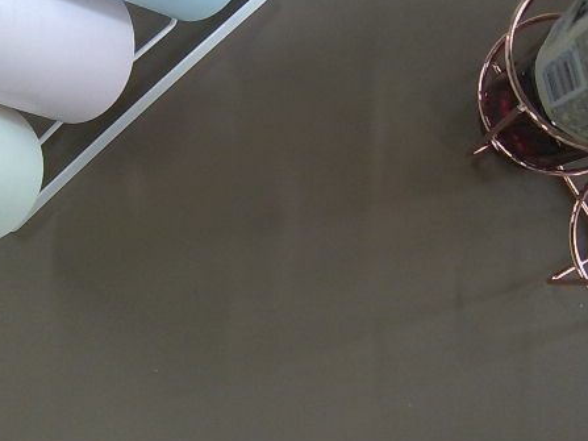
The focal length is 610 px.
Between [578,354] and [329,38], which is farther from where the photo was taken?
[329,38]

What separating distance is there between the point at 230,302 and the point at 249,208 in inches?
2.34

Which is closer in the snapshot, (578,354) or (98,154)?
(578,354)

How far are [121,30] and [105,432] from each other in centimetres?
23.9

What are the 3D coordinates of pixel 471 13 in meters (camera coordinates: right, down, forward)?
(0.111, -0.130, 0.386)

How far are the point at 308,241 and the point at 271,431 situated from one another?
118 millimetres

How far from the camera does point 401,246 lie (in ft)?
1.23

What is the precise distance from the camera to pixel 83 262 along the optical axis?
0.39 meters

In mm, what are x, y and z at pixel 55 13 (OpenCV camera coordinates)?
(-102, -88, 263)

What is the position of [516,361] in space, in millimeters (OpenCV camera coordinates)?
(133, 84, 364)

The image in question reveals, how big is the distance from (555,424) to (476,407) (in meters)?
0.05

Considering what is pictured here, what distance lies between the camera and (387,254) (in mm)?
376

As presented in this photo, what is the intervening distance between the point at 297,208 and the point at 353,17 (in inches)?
4.99

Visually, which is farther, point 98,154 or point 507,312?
point 98,154

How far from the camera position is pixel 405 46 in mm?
387

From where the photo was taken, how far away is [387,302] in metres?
0.37

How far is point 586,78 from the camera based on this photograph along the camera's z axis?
224 millimetres

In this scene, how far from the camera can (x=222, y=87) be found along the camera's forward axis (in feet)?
1.29

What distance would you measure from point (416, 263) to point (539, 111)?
0.425 feet

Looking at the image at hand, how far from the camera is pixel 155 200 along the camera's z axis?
1.276 feet

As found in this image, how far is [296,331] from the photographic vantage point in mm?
375
